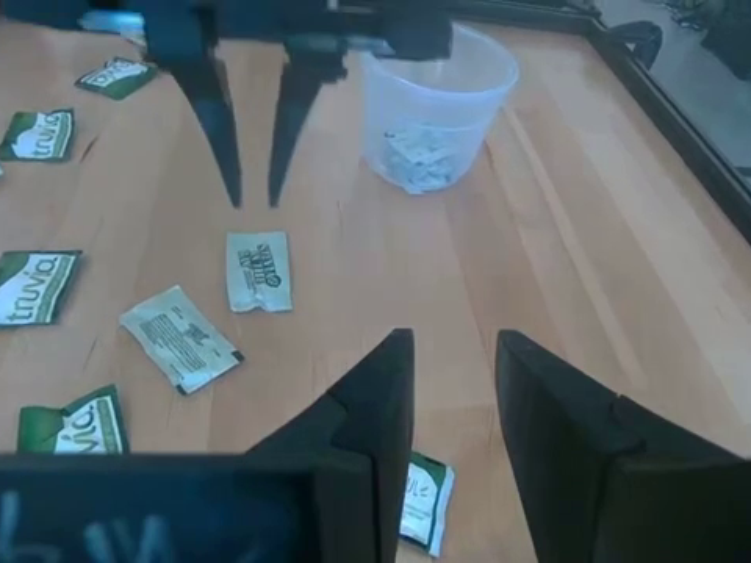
- Robot self-check: advance 20 cm in gripper direction; still short of the green-and-white sachet seen at (30, 279)?
(a) Yes (b) No
- (b) No
- Relative to the gripper, how far over to the left or right is the green-and-white sachet seen at (30, 279)?
(a) right: 20.4 cm (b) left: 20.4 cm
- (b) left: 20.4 cm
